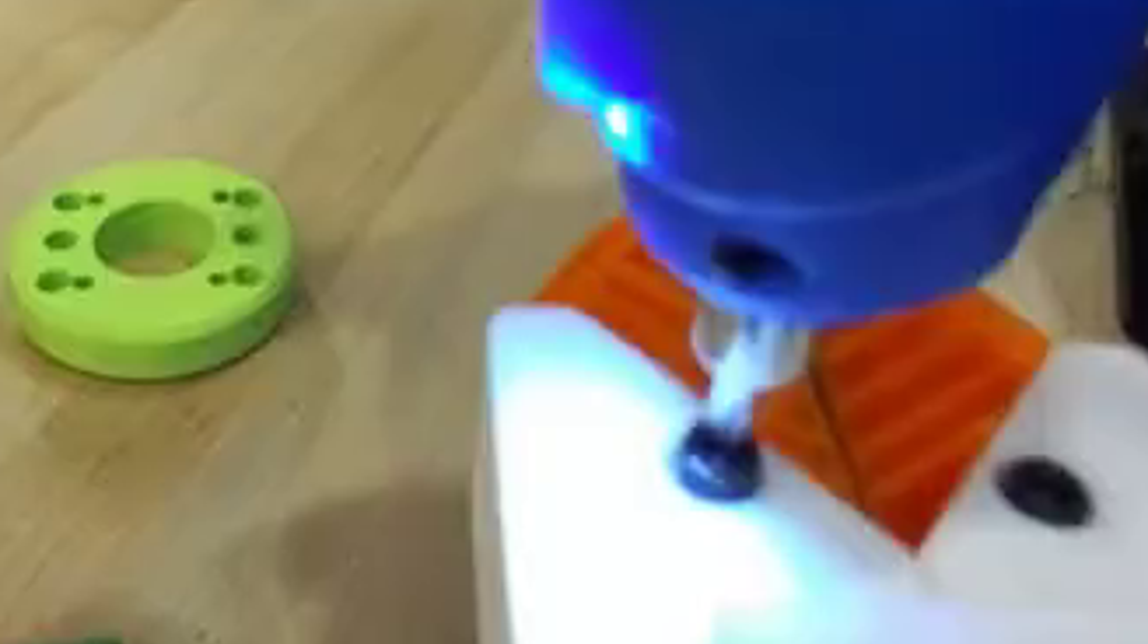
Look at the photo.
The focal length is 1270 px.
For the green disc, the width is 8.4 centimeters.
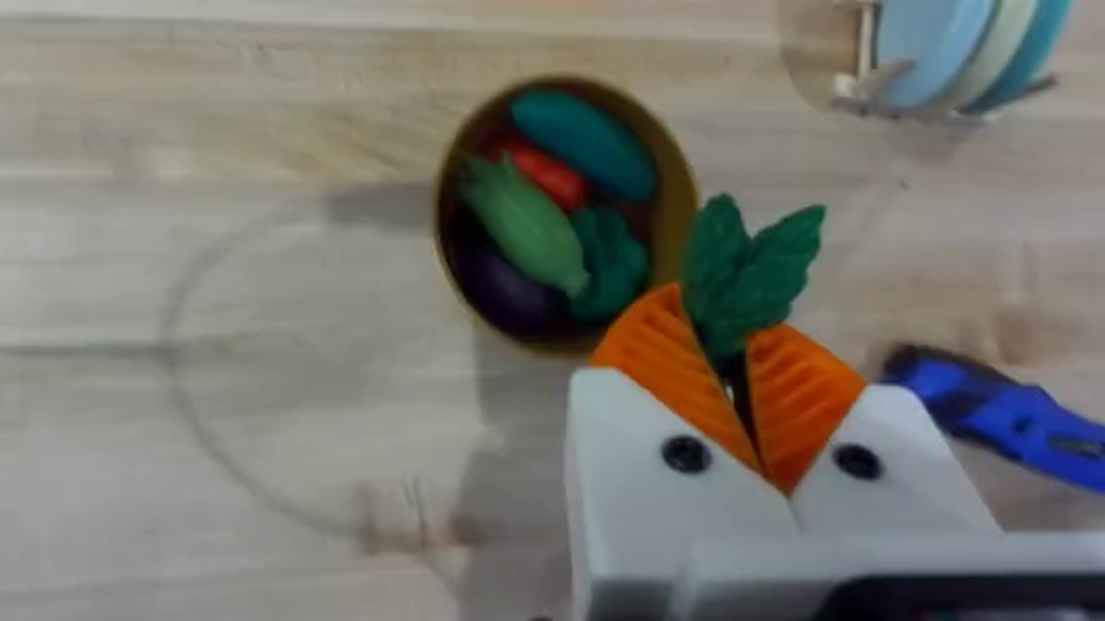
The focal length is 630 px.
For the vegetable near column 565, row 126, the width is 3.4 centimeters.
